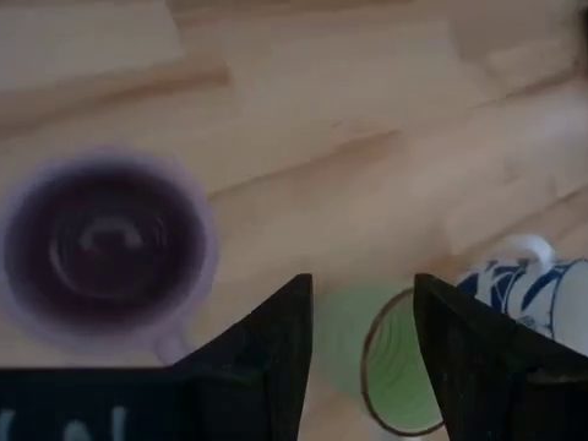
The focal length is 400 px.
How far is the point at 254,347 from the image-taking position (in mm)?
66

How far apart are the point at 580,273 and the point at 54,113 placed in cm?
38.6

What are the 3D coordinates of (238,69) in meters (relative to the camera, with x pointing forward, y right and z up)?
(0.297, -0.040, 0.111)

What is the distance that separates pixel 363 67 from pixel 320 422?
30.1cm

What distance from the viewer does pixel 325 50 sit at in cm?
32.7

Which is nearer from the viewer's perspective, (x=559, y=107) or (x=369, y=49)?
(x=369, y=49)

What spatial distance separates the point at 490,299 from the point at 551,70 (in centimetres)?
31.4

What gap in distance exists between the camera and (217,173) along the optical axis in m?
0.290

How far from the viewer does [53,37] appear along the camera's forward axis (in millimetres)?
251

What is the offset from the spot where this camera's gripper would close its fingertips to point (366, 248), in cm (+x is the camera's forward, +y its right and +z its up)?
(23.4, 4.3, -0.4)

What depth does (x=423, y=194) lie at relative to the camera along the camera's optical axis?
368mm

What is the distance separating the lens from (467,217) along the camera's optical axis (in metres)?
0.392

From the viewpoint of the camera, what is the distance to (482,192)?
40.1cm

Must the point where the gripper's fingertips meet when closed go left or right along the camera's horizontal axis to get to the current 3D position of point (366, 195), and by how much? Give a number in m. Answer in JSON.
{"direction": "right", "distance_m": 0.043}

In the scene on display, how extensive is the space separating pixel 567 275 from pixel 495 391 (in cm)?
28.9

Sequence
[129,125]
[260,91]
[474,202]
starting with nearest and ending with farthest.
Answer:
1. [129,125]
2. [260,91]
3. [474,202]

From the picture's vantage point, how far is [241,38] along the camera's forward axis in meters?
0.298

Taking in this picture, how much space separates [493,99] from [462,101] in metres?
0.048

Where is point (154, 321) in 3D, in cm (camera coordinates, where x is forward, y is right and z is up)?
(18.4, -6.2, -4.6)

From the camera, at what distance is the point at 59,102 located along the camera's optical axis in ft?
0.826

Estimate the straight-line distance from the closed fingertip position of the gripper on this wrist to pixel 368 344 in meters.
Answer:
0.123

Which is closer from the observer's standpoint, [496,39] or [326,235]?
[326,235]

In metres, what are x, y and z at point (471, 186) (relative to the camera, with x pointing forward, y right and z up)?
(0.394, 0.183, 0.035)

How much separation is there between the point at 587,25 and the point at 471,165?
0.304m

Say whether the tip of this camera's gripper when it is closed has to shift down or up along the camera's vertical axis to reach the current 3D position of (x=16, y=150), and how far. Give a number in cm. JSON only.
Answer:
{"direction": "up", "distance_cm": 6.1}

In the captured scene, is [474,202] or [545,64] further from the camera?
[545,64]

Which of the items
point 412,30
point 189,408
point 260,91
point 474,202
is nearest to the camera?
point 189,408
